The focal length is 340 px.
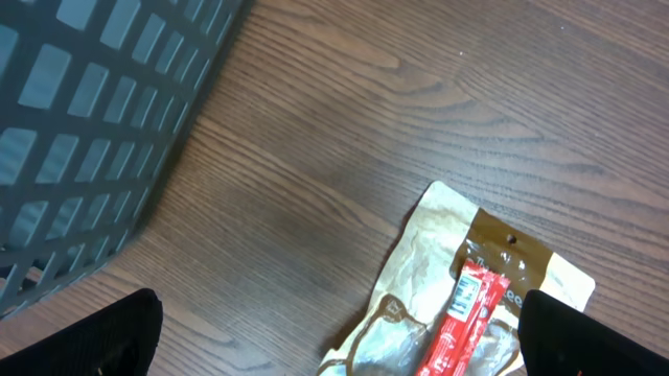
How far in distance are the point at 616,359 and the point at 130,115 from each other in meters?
0.23

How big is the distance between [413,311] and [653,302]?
0.20m

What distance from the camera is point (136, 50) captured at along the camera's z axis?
0.563 feet

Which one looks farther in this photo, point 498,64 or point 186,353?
point 186,353

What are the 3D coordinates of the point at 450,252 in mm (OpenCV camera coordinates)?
(91, 51, 270)

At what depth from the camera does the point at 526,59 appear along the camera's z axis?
27.7 cm

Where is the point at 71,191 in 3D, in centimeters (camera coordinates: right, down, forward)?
(-13.8, 0.1, 17.6)

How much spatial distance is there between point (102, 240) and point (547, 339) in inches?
10.27

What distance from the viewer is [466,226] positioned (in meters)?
0.28

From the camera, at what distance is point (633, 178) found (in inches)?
10.68

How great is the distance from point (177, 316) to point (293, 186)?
16.1cm

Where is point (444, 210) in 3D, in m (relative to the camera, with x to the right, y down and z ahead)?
(0.090, 0.018, 0.280)

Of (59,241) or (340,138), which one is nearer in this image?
(59,241)

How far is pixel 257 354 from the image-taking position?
30.1 centimetres

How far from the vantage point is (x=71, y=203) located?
0.18 metres

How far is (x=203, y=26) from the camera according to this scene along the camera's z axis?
8.81 inches

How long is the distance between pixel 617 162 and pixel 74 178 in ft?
1.23

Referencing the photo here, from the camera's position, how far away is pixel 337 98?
0.953 feet

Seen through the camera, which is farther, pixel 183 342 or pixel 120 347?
pixel 183 342

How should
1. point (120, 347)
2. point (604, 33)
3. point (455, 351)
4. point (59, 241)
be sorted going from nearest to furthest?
point (120, 347) < point (59, 241) < point (455, 351) < point (604, 33)

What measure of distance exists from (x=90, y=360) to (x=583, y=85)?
346mm

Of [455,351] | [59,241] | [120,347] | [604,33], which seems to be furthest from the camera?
[604,33]

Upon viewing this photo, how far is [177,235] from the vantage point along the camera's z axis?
30.5cm
